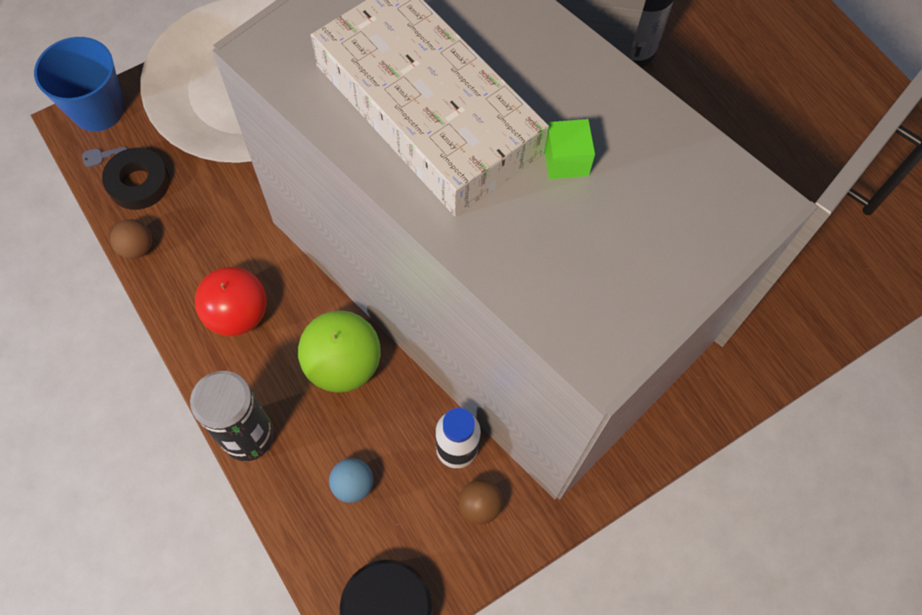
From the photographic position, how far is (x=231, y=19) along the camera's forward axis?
1.122m

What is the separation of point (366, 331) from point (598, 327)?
31.4cm

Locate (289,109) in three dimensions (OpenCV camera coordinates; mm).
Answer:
(-137, -158, 734)

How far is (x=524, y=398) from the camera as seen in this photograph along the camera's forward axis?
0.758 metres

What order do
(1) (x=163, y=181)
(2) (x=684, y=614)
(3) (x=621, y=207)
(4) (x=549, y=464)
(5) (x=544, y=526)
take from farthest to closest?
(2) (x=684, y=614), (1) (x=163, y=181), (5) (x=544, y=526), (4) (x=549, y=464), (3) (x=621, y=207)

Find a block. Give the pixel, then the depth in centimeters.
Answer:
(569, 149), 68.8 centimeters

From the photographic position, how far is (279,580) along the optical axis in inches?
63.22

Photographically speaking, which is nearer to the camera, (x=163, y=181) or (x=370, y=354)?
(x=370, y=354)

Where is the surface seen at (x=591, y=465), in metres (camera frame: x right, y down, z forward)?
(0.127, 0.155, 0.900)

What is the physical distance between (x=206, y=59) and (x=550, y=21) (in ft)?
1.684

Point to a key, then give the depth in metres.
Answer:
(98, 156), 1.056 metres

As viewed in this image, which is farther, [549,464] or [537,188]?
[549,464]

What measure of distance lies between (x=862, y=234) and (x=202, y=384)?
0.735 m

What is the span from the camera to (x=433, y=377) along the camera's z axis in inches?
37.64

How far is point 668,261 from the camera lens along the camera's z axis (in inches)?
27.11

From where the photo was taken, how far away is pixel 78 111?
3.347 feet

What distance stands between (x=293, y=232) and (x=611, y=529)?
93.2 cm

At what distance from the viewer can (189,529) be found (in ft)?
5.368

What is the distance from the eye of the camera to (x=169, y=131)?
3.449ft
